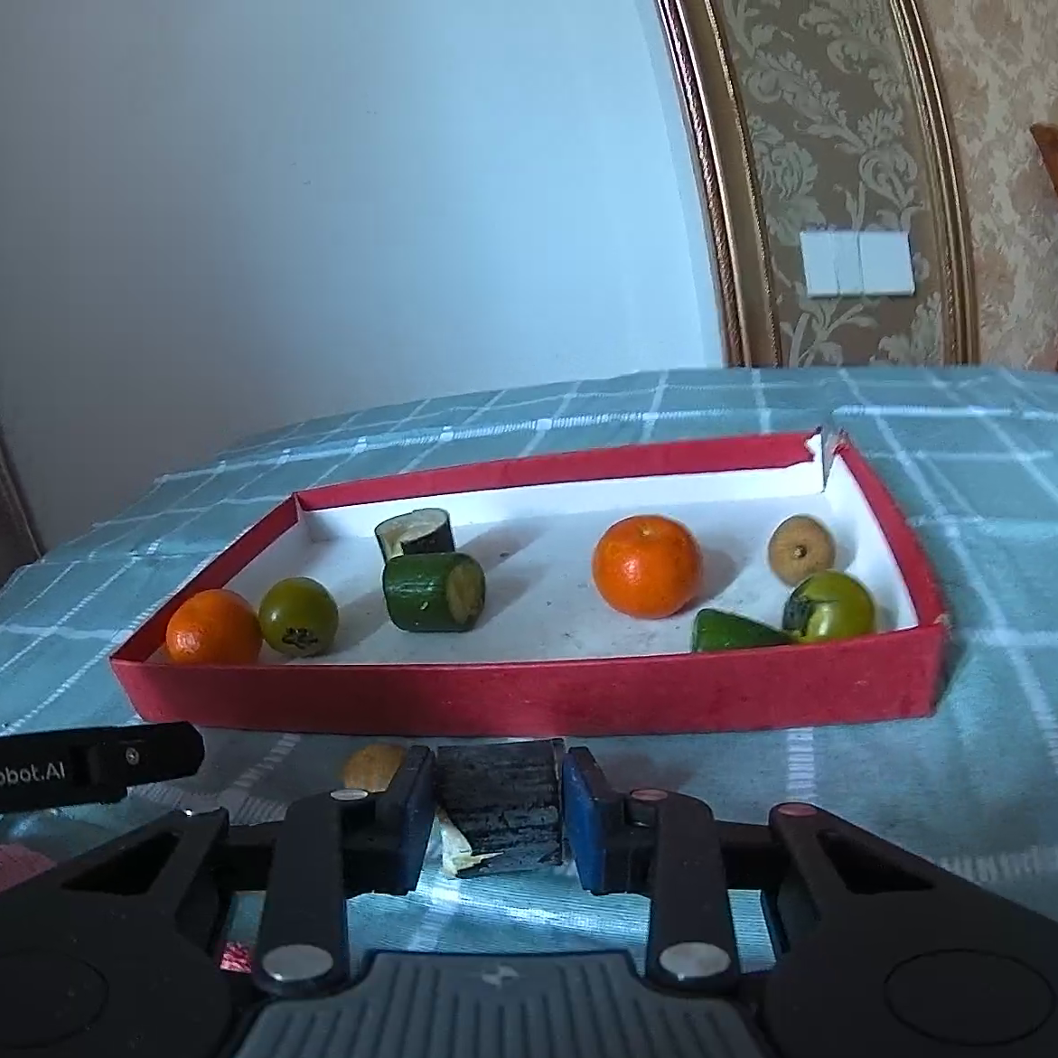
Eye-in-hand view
(1) What does the large orange at (647, 557) measure across?
a: 10.0 centimetres
b: 6.5 centimetres
c: 4.3 centimetres
d: 15.2 centimetres
Solution: c: 4.3 centimetres
(2) ok so the large orange at (647, 557) and the red box, which one is further away from the camera in this shot
a: the red box
b: the large orange
Solution: b: the large orange
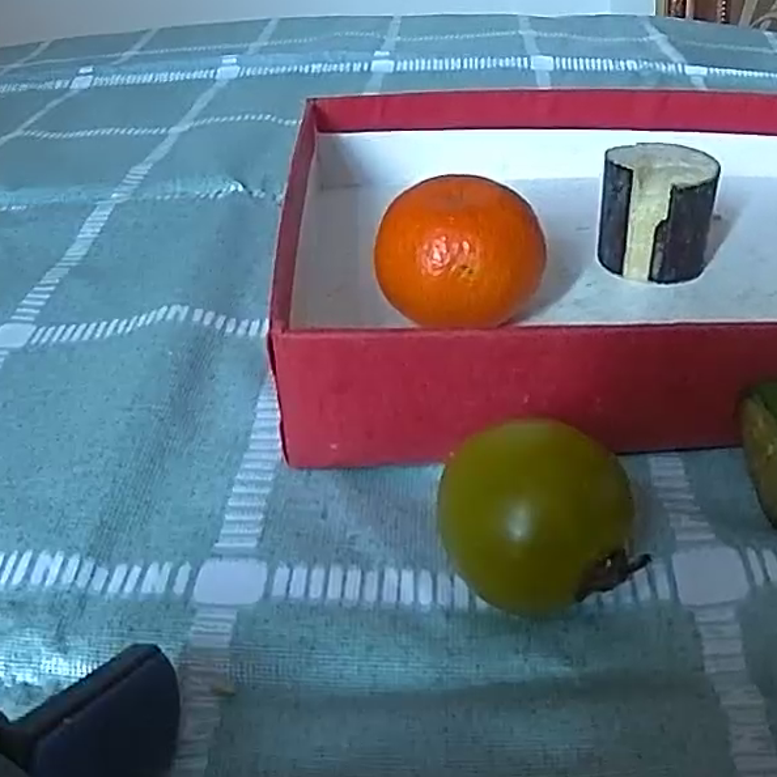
(3) What does the green tomato at (538, 509) measure across?
a: 3.3 centimetres
b: 1.8 centimetres
Solution: a: 3.3 centimetres
(4) ok so the red box and the green tomato at (538, 509), which one is further away from the camera in this shot
a: the green tomato
b: the red box
Solution: b: the red box
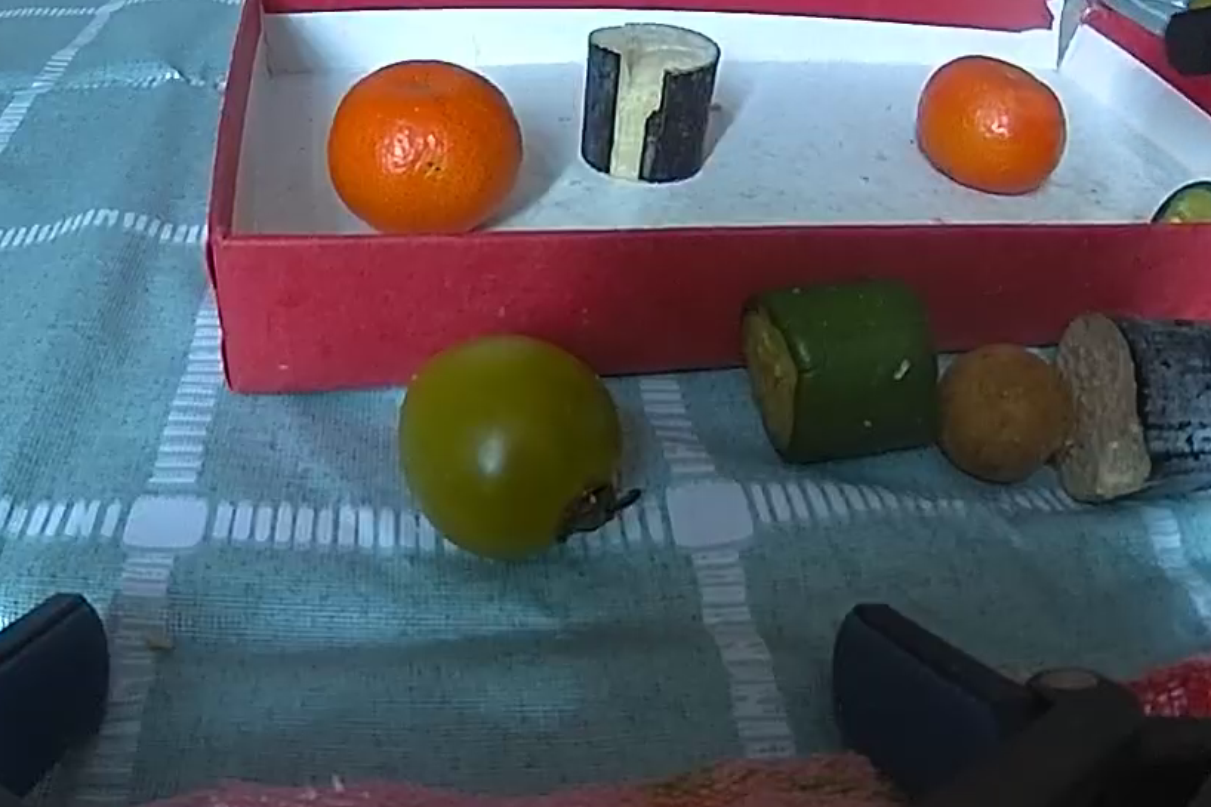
(5) ok so the green tomato at (505, 433) and the red box, which one is further away from the camera in this shot
a: the red box
b: the green tomato
Solution: a: the red box
